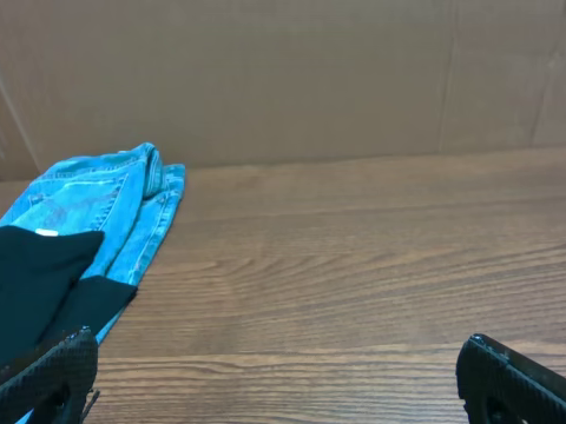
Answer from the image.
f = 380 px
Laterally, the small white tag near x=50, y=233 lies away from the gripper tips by 260 mm left.
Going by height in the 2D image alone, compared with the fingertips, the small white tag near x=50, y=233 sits higher.
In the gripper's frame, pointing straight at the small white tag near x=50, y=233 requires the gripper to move down.
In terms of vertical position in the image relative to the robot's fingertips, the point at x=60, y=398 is further down.
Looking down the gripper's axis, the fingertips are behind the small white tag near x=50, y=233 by 304 mm.
